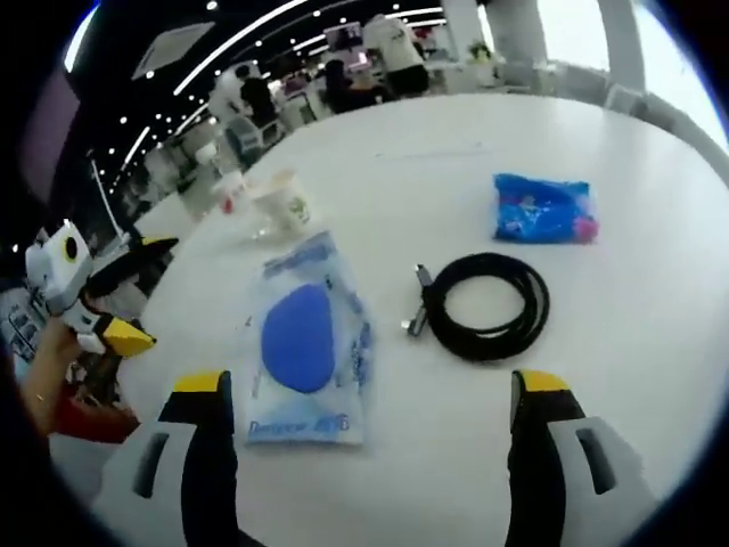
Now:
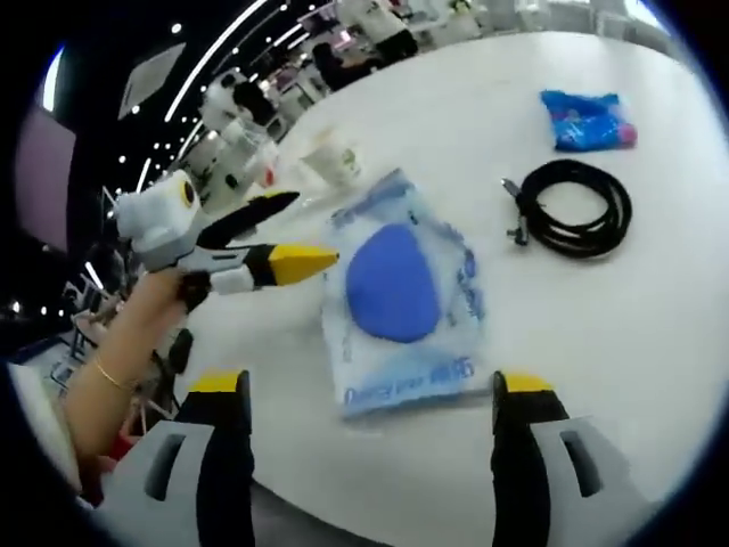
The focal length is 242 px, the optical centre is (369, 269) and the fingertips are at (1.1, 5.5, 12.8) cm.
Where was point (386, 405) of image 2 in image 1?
[278, 441]
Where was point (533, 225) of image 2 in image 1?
[431, 318]
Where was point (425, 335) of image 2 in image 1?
[315, 389]
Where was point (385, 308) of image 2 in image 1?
[289, 359]
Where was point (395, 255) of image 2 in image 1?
[307, 314]
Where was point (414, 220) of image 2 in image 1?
[328, 284]
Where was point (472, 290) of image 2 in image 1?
[360, 358]
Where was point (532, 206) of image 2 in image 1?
[436, 300]
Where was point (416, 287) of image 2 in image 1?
[315, 347]
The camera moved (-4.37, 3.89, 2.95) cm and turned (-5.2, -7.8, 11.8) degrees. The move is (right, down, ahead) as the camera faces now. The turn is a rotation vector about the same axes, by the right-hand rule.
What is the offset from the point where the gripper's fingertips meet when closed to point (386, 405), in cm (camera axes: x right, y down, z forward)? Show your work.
In image 1: (278, 441)
Lens distortion: too large to triangulate
Depth ≈ 13.1 cm
Right of the camera ≈ 1.1 cm
Down from the camera ≈ 8.4 cm
Offset = (right, down, depth) - fingertips = (1.1, 8.4, 13.1) - (1.1, 5.5, 12.8) = (0.0, 2.9, 0.3) cm
Between the fingers? no
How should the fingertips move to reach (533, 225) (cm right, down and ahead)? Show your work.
In image 1: (431, 318)
Lens distortion: too large to triangulate
Depth ≈ 14.7 cm
Right of the camera ≈ 12.2 cm
Down from the camera ≈ -3.3 cm
Offset = (right, down, depth) - fingertips = (12.2, -3.3, 14.7) - (1.1, 5.5, 12.8) = (11.1, -8.8, 1.9) cm
Between the fingers? no
